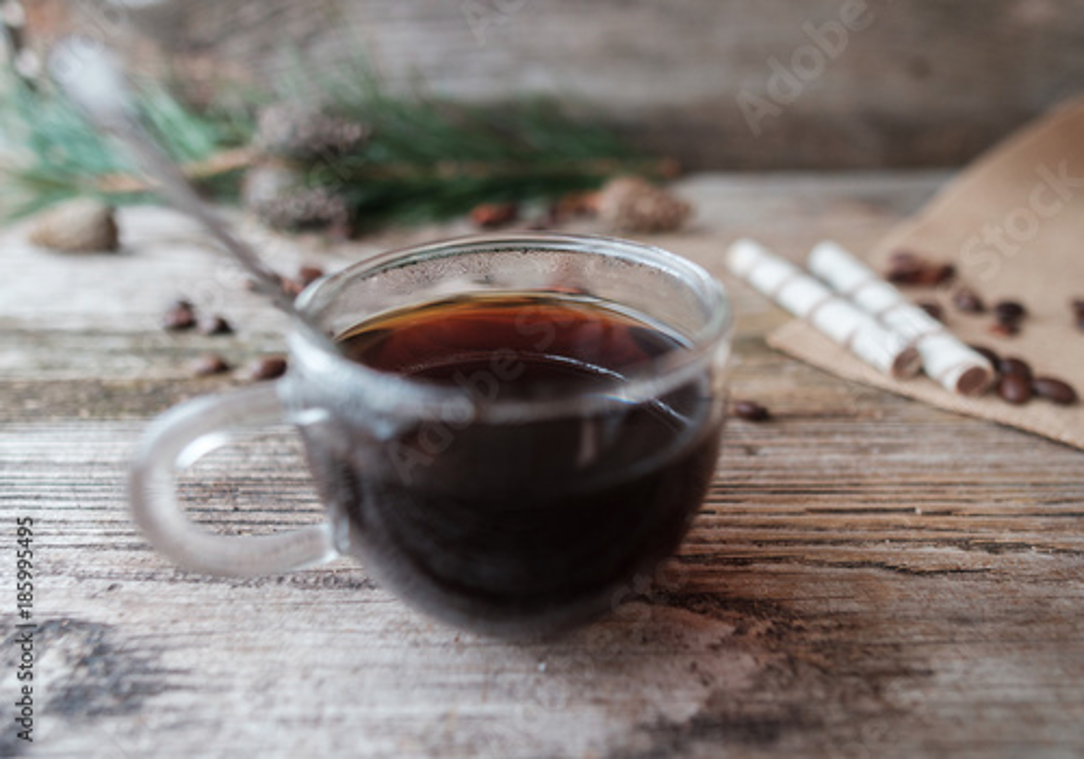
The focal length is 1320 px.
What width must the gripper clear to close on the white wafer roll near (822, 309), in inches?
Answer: 0.5 inches
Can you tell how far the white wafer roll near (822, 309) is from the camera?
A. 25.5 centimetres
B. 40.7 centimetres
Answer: B
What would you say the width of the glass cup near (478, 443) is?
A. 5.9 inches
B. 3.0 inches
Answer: B
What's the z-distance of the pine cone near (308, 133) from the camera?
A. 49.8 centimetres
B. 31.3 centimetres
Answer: A
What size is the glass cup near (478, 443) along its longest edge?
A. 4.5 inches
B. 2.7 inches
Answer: A
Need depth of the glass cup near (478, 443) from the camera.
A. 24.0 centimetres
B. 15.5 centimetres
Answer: A
